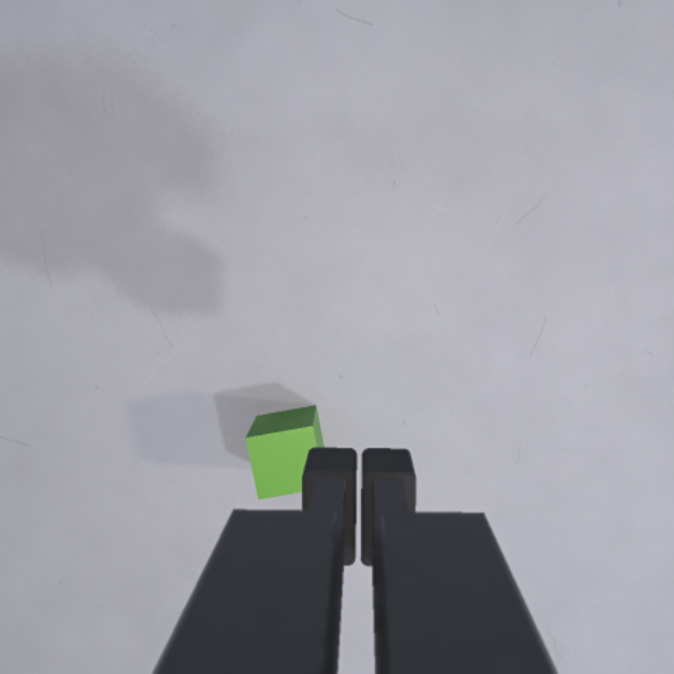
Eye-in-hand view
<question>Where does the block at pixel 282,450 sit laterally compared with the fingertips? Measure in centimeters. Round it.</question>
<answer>Estimate: 3 centimeters to the left.</answer>
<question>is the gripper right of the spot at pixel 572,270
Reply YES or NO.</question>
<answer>NO</answer>
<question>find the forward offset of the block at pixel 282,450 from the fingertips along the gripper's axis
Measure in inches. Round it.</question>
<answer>I'd say 3 inches.</answer>
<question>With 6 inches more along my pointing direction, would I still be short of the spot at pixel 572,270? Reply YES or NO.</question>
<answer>NO</answer>
